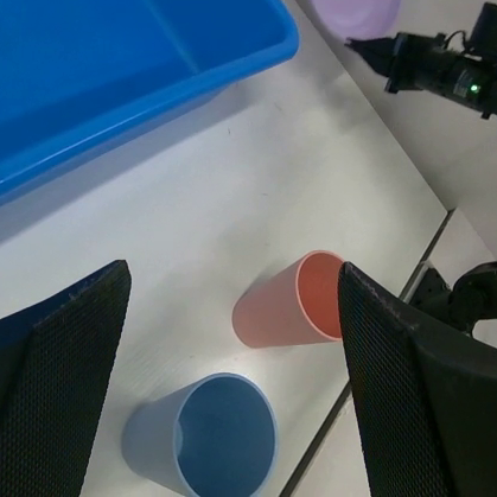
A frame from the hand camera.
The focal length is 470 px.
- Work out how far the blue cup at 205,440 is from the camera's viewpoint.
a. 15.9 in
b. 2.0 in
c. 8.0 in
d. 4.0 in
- a
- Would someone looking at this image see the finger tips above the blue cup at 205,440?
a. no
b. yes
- b
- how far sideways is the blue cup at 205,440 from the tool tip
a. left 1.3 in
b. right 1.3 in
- a
